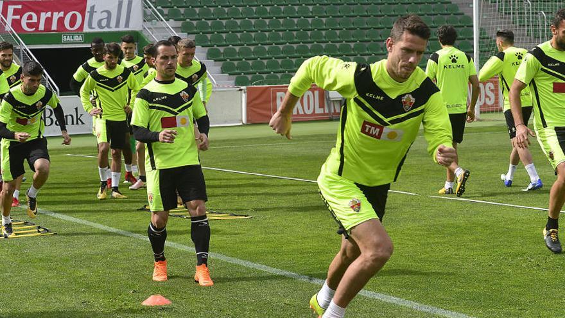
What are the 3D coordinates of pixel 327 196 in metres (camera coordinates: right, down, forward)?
(0.29, 0.24, 5.66)

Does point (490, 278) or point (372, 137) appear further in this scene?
point (490, 278)

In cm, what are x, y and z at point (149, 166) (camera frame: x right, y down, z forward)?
(-113, 6, 757)

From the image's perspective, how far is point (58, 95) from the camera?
85.9ft

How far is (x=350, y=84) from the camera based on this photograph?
5.39 metres

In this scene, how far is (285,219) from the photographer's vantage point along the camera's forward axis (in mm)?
10781

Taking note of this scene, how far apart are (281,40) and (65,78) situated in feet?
27.8

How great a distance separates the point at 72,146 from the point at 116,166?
9783 millimetres

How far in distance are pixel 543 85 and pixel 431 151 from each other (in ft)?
11.3

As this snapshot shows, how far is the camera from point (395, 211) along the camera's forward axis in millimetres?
11109

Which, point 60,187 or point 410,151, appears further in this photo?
point 410,151

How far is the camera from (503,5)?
34.3 meters

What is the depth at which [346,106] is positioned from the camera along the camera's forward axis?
18.5 ft

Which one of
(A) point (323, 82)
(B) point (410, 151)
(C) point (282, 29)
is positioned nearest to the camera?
(A) point (323, 82)

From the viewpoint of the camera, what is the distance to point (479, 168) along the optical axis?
15.6 m

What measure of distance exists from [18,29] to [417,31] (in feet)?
85.5

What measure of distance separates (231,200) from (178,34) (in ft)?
70.9

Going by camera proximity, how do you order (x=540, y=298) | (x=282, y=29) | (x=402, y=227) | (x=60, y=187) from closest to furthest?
1. (x=540, y=298)
2. (x=402, y=227)
3. (x=60, y=187)
4. (x=282, y=29)

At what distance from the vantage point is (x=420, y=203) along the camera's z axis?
11.7m

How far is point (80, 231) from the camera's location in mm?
10156

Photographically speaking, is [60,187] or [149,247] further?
[60,187]

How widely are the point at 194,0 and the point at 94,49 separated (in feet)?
72.1

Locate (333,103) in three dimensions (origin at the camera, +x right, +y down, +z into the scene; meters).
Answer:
(1.77, -1.91, 30.72)
